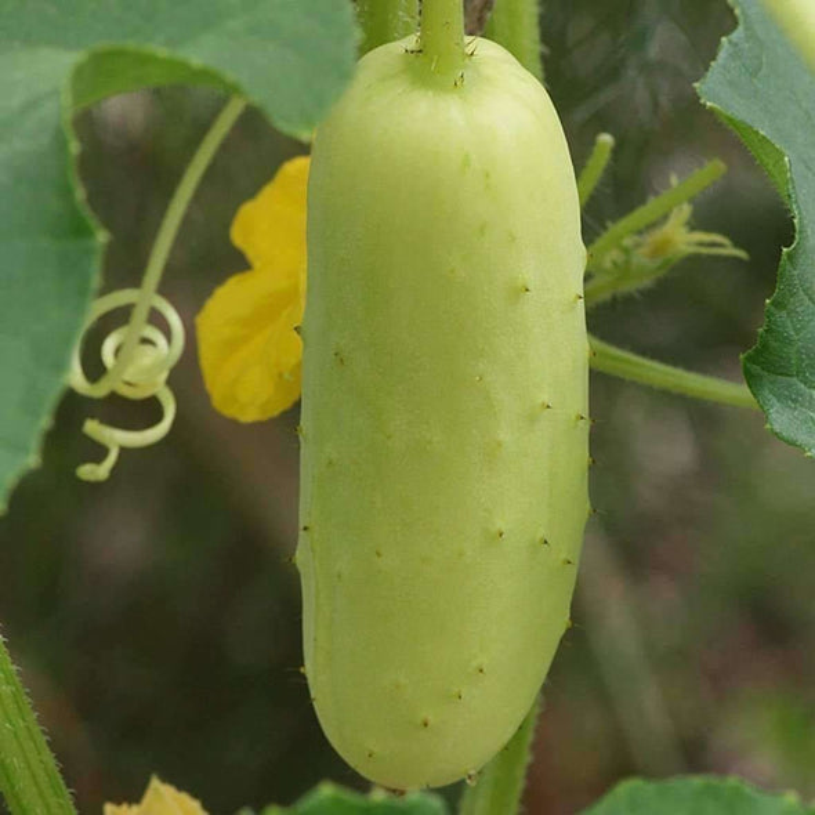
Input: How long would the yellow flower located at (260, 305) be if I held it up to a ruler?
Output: 45 mm
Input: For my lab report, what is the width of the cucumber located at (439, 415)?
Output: 39 mm
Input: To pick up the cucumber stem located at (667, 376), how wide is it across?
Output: 4 mm
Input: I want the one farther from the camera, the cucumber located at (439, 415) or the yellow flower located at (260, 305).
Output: the yellow flower
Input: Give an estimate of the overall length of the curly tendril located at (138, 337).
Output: 64 mm
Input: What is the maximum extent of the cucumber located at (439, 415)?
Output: 103 mm
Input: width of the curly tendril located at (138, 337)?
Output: 15 mm
